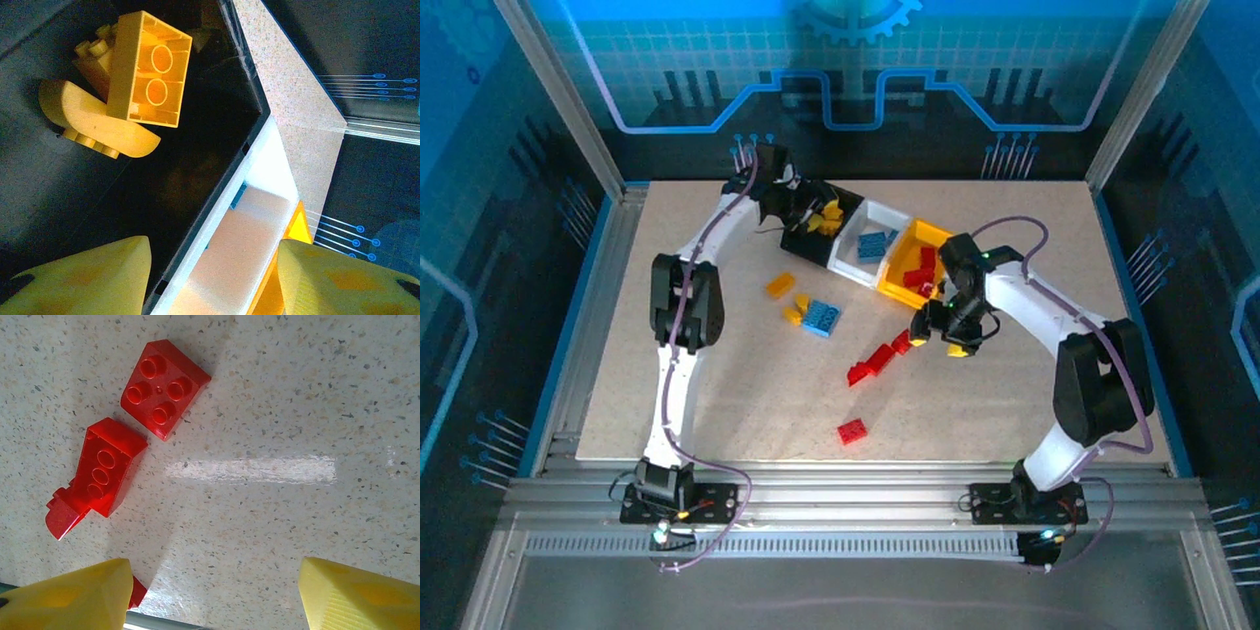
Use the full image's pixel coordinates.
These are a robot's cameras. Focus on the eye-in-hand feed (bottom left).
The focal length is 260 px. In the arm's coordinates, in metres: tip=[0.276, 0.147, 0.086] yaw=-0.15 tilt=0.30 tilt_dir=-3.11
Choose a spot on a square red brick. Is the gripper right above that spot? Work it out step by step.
Square red brick: pixel (164, 388)
Going straight down, the gripper lands at: (250, 471)
Gap right in the picture ≈ -0.041 m
Gap up in the picture ≈ 0.052 m
Picture right, in the arm's axes = (cos(yaw), sin(yaw)) = (cos(-0.15), sin(-0.15)) = (0.989, -0.149)
Picture up, in the arm's axes = (-sin(yaw), cos(yaw)) = (0.149, 0.989)
Move = gap right * picture right + gap up * picture up = -0.041 * (0.989, -0.149) + 0.052 * (0.149, 0.989) = (-0.033, 0.058) m
New position = tip + move = (0.276, 0.147) + (-0.033, 0.058) = (0.243, 0.205) m
Length of the move = sqrt((-0.033)^2 + 0.058^2) = 0.067 m
Lined up (within 0.02 m)? 0.067 >= 0.02, so no
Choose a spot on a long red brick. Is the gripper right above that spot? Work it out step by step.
Long red brick: pixel (98, 476)
Going straight down, the gripper lands at: (250, 471)
Gap right in the picture ≈ -0.095 m
Gap up in the picture ≈ -0.005 m
Picture right, in the arm's axes = (cos(yaw), sin(yaw)) = (cos(-0.15), sin(-0.15)) = (0.989, -0.149)
Picture up, in the arm's axes = (-sin(yaw), cos(yaw)) = (0.149, 0.989)
Move = gap right * picture right + gap up * picture up = -0.095 * (0.989, -0.149) + (-0.005) * (0.149, 0.989) = (-0.095, 0.009) m
New position = tip + move = (0.276, 0.147) + (-0.095, 0.009) = (0.181, 0.156) m
Length of the move = sqrt((-0.095)^2 + 0.009^2) = 0.095 m
Lined up (within 0.02 m)? 0.095 >= 0.02, so no
